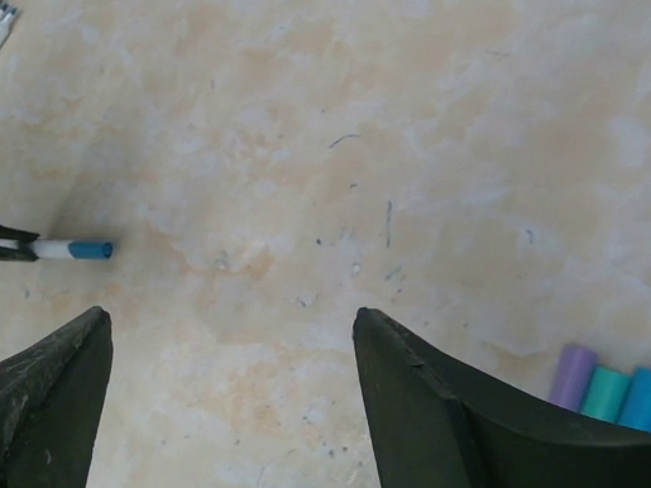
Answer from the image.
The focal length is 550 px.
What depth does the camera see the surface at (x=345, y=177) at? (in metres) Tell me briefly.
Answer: Measured from the camera, the surface at (x=345, y=177) is 0.302 metres away.
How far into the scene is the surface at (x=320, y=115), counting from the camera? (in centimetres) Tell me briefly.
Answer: In this image, the depth of the surface at (x=320, y=115) is roughly 31.5 centimetres.
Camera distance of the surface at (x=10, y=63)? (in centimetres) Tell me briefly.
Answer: In camera coordinates, the surface at (x=10, y=63) has a depth of 43.5 centimetres.
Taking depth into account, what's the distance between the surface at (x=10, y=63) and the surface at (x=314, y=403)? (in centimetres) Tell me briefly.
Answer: From the surface at (x=10, y=63) to the surface at (x=314, y=403) it is 38.5 centimetres.
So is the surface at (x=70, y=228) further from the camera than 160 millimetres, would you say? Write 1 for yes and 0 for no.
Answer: 1
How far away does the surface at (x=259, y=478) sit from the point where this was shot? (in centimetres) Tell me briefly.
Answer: The surface at (x=259, y=478) is at a depth of 28.7 centimetres.
